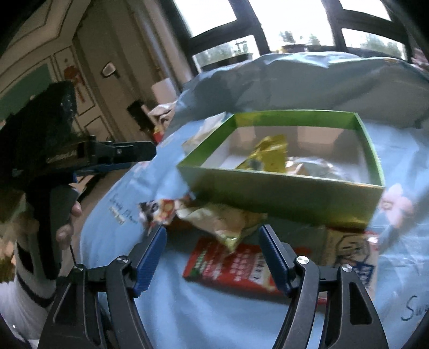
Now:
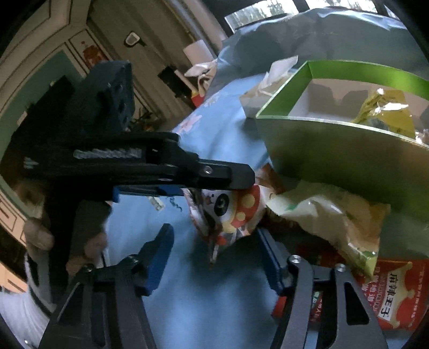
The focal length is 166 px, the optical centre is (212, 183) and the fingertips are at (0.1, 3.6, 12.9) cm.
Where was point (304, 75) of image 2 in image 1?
[228, 126]
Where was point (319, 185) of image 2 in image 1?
[218, 205]
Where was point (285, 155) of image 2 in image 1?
[200, 188]
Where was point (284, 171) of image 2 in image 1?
[201, 197]
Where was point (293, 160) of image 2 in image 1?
[206, 191]
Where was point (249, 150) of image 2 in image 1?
[182, 184]
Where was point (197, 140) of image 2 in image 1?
[150, 176]
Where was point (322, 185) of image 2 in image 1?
[218, 204]
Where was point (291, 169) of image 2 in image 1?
[206, 196]
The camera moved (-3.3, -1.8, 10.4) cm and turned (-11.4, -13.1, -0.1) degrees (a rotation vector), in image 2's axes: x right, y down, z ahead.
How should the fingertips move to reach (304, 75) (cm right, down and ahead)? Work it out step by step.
Same point in image 1: (228, 126)
Lens distortion: too large to triangulate
Depth: about 17.7 cm
Right of the camera: about 13.4 cm
Down from the camera: about -15.8 cm
From the fingertips = (right, down, depth) - fingertips = (13.4, -15.8, 17.7) - (0.1, 3.6, 12.9) = (13.3, -19.4, 4.8) cm
Between the fingers? no
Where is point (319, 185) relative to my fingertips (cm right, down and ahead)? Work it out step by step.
Same point in image 1: (218, 205)
Lens distortion: too large to triangulate
Depth: about 12.3 cm
Right of the camera: about 9.2 cm
Down from the camera: about 0.1 cm
From the fingertips = (right, down, depth) - fingertips = (9.2, 0.1, 12.3) - (0.1, 3.6, 12.9) = (9.1, -3.5, -0.6) cm
Between the fingers? no
